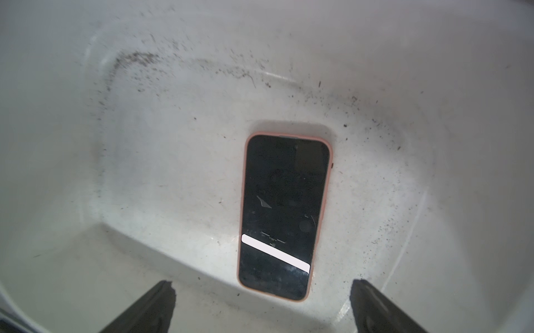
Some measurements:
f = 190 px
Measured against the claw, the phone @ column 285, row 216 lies right.
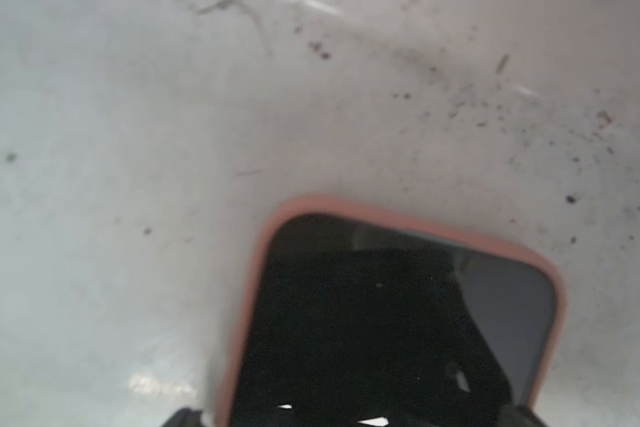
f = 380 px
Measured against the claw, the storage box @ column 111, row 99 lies left.
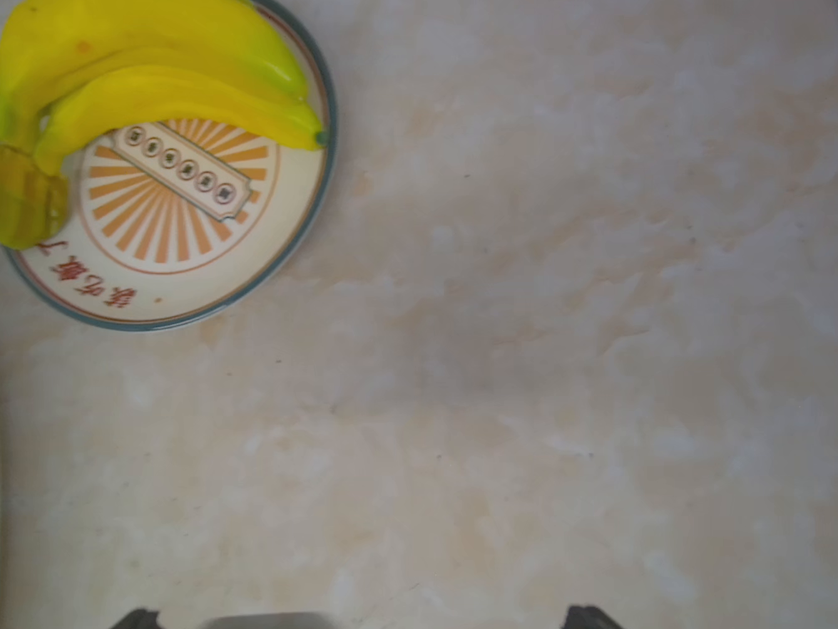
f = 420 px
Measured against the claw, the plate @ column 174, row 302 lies left.
